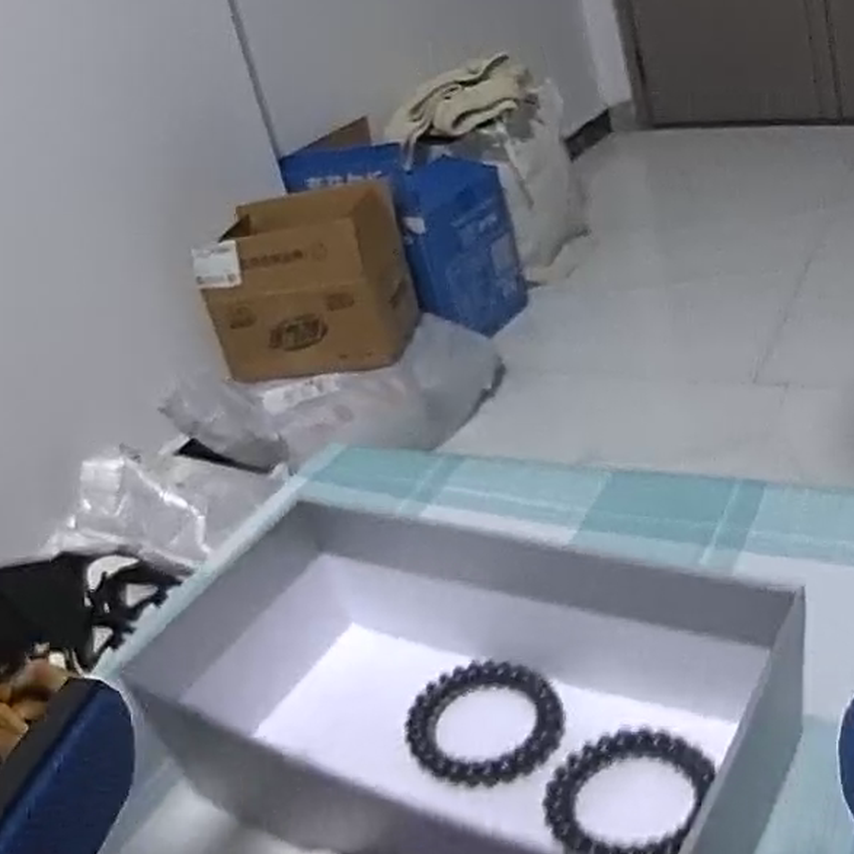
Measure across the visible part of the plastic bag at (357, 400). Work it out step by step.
True size ≈ 45.3 cm
Edges: (199, 440), (500, 364)
Apparent size = √((500 - 199)² + (440 - 364)²) = 310 px
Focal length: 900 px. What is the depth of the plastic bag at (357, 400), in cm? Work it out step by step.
Depth = focal length · true size / apparent size = 900 · 45.3 / 310 = 131.5 cm
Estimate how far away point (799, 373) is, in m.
1.236
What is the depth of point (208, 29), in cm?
125.1
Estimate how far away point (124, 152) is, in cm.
115.3
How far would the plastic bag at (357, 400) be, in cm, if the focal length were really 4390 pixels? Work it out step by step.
Depth = focal length · true size / apparent size = 4390 · 45.3 / 310 = 641.5 cm
